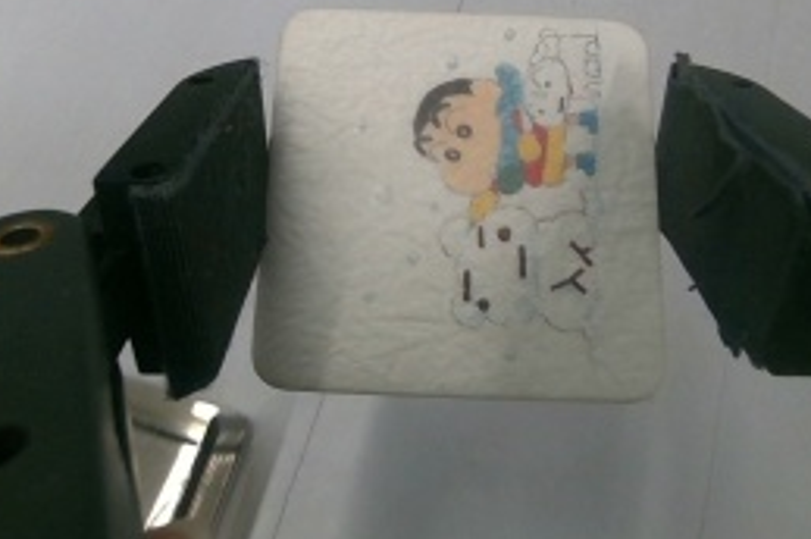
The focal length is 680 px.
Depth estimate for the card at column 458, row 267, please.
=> I'd estimate 8.7 centimeters.
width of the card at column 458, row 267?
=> Maybe 5.1 centimeters.
